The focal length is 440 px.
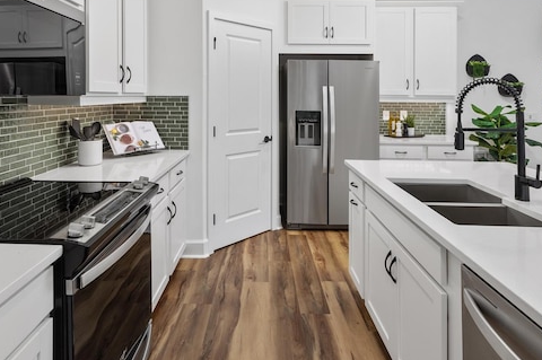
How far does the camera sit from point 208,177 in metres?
3.69

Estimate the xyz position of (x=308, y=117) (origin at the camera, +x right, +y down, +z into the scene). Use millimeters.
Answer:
(383, -638, 4541)

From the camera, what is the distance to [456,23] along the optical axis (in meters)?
5.08

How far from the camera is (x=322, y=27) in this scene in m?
4.66

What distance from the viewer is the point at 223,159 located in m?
3.79

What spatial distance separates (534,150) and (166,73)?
4.47 m

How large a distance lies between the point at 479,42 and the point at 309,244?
326 cm

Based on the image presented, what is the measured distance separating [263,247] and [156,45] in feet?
6.39

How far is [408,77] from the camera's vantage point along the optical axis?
499 cm

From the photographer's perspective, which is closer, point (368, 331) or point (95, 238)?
point (95, 238)

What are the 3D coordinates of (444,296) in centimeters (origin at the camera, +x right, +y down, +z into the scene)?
(52, 35, 136)

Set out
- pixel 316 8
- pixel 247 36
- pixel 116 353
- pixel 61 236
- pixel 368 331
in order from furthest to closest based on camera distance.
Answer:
pixel 316 8, pixel 247 36, pixel 368 331, pixel 116 353, pixel 61 236

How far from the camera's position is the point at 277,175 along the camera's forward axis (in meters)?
4.39

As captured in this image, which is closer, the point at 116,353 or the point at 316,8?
the point at 116,353

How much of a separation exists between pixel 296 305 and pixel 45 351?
6.11 feet

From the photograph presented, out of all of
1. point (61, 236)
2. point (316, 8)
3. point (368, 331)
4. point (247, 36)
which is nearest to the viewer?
point (61, 236)

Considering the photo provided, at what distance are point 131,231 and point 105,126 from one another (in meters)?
1.58

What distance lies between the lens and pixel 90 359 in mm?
1314

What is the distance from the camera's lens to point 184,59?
11.7 ft

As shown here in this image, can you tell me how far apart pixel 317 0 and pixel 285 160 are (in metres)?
1.72

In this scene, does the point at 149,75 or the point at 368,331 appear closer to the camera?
the point at 368,331

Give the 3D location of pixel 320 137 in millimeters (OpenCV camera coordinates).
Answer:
(495, -439, 4524)

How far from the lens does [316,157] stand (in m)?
4.53
